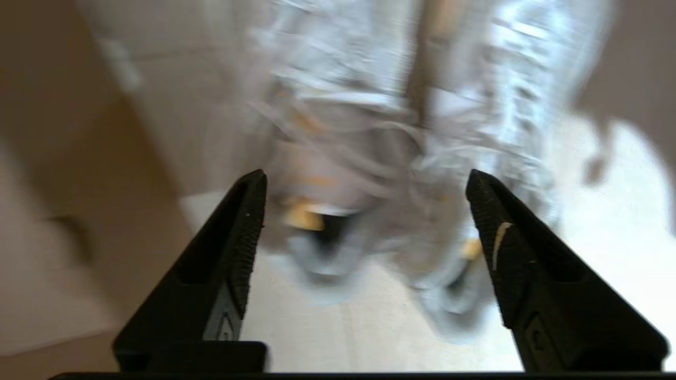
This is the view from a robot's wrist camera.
Depth check: which is nearer the camera, pixel <109, 184> or pixel <556, 175>?
(a) pixel <109, 184> (b) pixel <556, 175>
a
Pixel <232, 63> is it farther from camera than pixel <419, 354>?
(a) Yes (b) No
b
Compute the depth of pixel <168, 147> in camera coordinates.
(a) 15.8 cm (b) 8.9 cm (c) 28.1 cm
c
What's the depth of pixel <83, 108> in this frame?
(a) 25.2 cm (b) 15.2 cm
a
Pixel <50, 15> is less than 50 cm from camera, true?
(a) Yes (b) No
a
